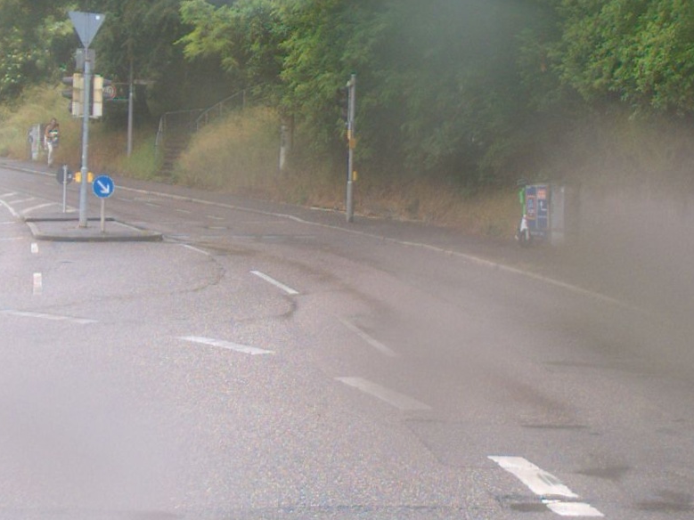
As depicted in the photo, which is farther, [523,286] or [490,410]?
[523,286]

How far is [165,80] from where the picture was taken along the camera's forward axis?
54394mm

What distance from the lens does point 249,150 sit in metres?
44.2

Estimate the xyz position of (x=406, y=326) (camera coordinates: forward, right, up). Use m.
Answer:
(15.47, 0.64, -0.67)

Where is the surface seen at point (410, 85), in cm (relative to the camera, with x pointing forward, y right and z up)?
(3436, 151, 397)

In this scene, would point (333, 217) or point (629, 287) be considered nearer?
point (629, 287)

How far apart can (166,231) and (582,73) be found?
1121cm

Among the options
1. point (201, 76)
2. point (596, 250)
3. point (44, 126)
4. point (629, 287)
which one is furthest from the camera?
point (44, 126)

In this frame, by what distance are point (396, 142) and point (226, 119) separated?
14.1 metres

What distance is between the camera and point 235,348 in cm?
1304

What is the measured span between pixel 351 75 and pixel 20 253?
12.4 m

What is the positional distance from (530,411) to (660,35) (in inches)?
413

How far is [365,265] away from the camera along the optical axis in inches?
905

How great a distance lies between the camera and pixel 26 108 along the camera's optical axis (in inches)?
2516

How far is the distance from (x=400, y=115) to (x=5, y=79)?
36.4m

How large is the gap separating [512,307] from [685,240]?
241 inches

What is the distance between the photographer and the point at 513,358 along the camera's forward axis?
1295 cm

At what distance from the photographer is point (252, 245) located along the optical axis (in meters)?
27.3

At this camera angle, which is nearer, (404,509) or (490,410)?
(404,509)

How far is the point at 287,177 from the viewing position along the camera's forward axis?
136 feet

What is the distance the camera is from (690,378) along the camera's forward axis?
12011mm

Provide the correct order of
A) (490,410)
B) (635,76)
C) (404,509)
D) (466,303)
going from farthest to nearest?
1. (635,76)
2. (466,303)
3. (490,410)
4. (404,509)

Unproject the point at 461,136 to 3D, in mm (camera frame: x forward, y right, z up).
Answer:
(32162, 2544, 2629)
